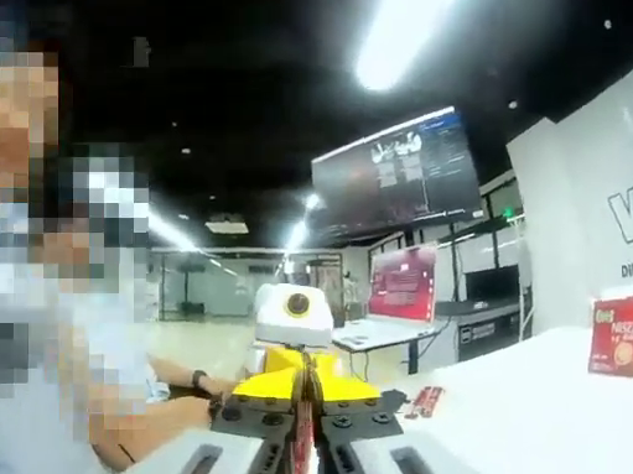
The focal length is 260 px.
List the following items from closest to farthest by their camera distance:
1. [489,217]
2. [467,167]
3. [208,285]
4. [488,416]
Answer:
[488,416] < [467,167] < [489,217] < [208,285]

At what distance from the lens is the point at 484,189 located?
354.2 cm

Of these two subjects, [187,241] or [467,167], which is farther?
[187,241]

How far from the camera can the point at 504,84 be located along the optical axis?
159.7 cm

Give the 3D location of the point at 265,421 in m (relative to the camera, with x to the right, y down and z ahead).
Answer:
(-0.015, 0.057, 0.065)

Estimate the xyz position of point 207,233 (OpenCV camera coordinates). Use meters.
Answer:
(-2.092, -0.082, 4.748)

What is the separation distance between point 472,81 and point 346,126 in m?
1.376

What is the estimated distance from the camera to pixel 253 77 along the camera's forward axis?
1837 millimetres

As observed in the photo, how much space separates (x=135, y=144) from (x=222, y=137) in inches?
43.69

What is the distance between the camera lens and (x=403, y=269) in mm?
808

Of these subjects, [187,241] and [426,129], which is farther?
[187,241]

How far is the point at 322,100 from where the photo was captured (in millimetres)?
2160

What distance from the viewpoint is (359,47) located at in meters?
1.553

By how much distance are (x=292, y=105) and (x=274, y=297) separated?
235.7 centimetres

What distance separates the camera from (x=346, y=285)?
526.1cm

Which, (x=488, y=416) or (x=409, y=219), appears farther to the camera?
(x=409, y=219)

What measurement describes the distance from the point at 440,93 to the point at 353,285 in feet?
13.365

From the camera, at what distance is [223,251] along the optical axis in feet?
15.397

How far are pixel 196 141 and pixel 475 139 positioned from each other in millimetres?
3197

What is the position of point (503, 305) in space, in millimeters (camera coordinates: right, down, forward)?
(1886, 657, 2080)

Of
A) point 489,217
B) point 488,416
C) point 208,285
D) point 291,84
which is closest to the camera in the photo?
point 488,416

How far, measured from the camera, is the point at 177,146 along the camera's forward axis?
8.633 ft

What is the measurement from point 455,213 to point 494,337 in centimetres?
212.3
